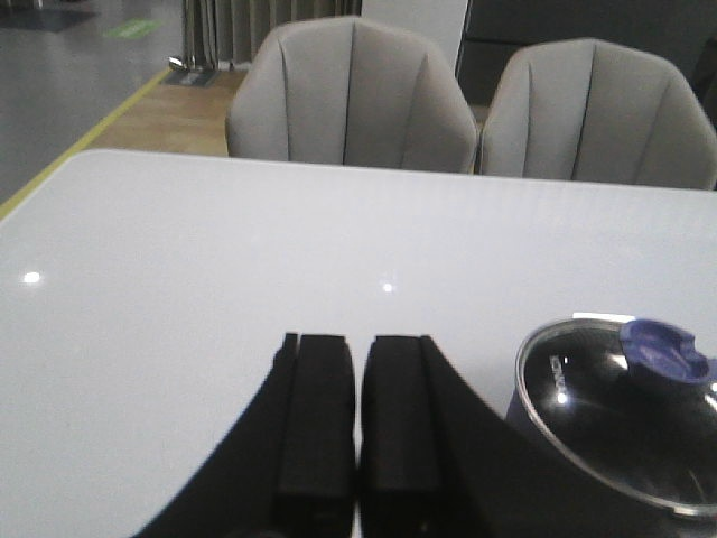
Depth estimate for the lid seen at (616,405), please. 38.7 cm
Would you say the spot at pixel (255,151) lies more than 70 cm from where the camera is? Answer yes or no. Yes
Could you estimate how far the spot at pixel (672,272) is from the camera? 71.3 cm
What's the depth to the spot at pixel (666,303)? 65.4 cm
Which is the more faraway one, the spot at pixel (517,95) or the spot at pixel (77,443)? The spot at pixel (517,95)
